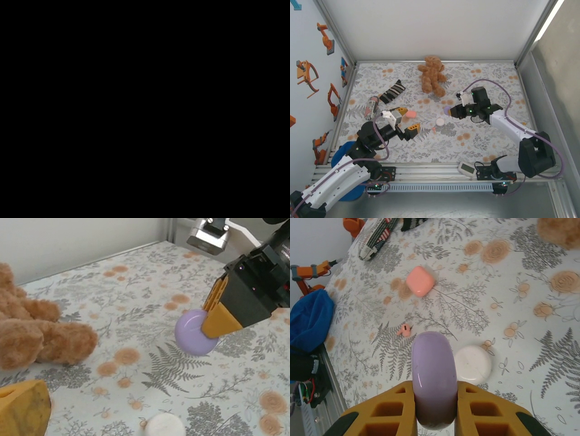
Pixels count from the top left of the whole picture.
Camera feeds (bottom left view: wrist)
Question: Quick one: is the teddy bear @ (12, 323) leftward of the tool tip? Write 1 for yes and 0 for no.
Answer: 1

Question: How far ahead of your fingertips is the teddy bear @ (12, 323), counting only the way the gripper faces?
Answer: about 0.217 metres

